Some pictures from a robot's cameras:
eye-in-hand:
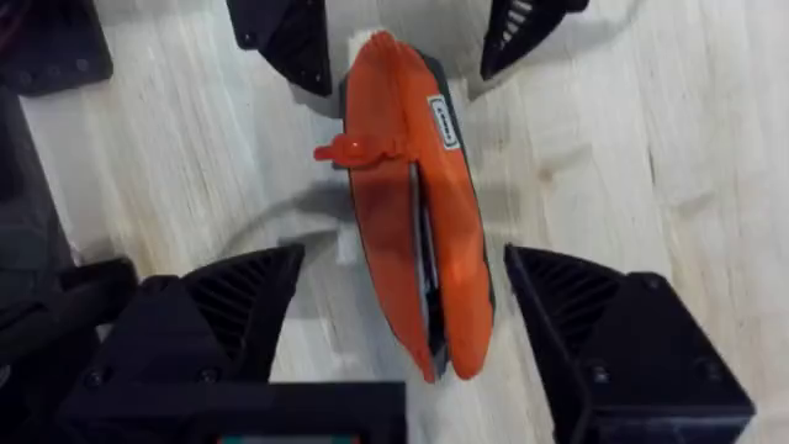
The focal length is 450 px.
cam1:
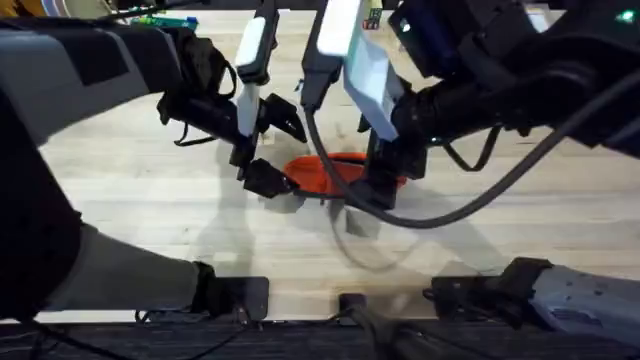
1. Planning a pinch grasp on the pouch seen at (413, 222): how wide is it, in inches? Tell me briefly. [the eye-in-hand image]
About 3.2 inches, judging by the image.
